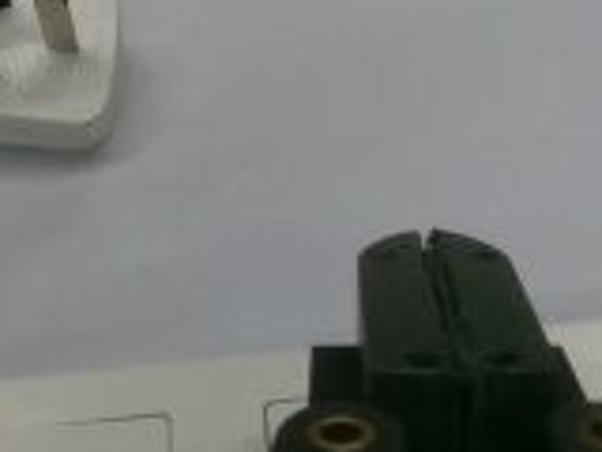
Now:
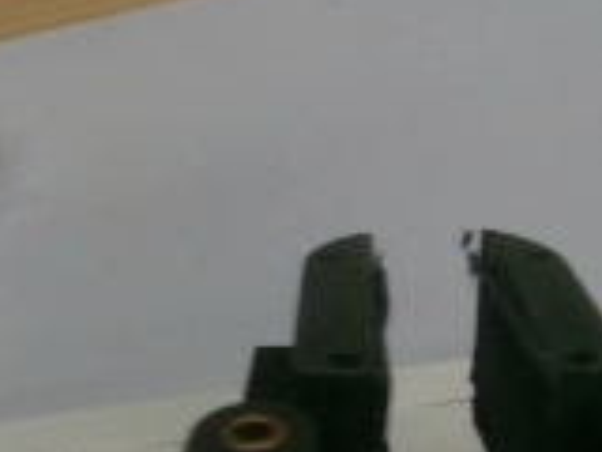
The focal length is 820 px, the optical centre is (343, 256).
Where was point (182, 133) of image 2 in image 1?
[335, 58]
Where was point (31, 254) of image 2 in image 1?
[191, 181]
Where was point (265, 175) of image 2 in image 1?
[424, 105]
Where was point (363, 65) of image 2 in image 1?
out of view
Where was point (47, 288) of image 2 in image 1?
[209, 217]
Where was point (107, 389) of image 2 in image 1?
[279, 326]
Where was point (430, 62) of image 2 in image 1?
out of view
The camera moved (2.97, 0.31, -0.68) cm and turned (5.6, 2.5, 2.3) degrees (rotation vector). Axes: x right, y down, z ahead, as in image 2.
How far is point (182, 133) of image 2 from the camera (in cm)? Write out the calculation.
In image 1: (335, 58)
Lens distortion: small
Corrected for the turn = (335, 58) rotated by (-5.6, -2.5, -2.3) degrees = (293, 142)
Disparity in x = 293 - 182 = 111 px
Pixels from centre = 293 - 343 = -50 px
Depth = (focal length * move right - pixels from centre * move ahead) / disparity = (820 * 2.97 - (-50) * (-0.68)) / 111 = (2435.4 - 34) / 111 = 2401.4 / 111 = 21.6 cm
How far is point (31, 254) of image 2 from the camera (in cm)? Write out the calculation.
In image 1: (191, 181)
Lens distortion: small
Corrected for the turn = (191, 181) rotated by (-5.6, -2.5, -2.3) degrees = (153, 268)
Disparity in x = 153 - 31 = 122 px
Pixels from centre = 153 - 343 = -190 px
Depth = (focal length * move right - pixels from centre * move ahead) / disparity = (820 * 2.97 - (-190) * (-0.68)) / 122 = (2435.4 - 129.2) / 122 = 2306.2 / 122 = 18.9 cm
